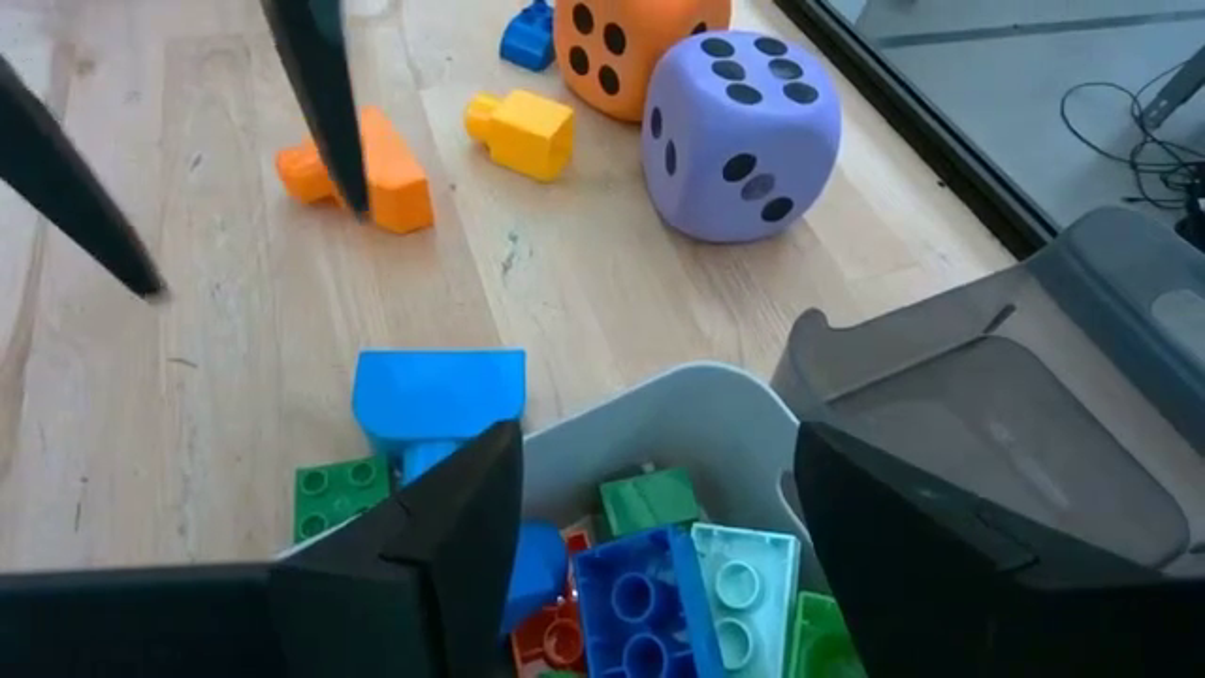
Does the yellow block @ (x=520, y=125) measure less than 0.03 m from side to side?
no
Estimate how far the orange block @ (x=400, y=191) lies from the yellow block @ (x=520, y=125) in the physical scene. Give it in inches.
2.9 in
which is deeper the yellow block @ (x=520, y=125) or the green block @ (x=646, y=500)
the yellow block
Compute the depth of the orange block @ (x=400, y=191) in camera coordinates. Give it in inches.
11.2 in
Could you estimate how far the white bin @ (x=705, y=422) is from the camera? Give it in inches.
8.0 in
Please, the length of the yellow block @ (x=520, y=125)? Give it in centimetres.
6.0 cm
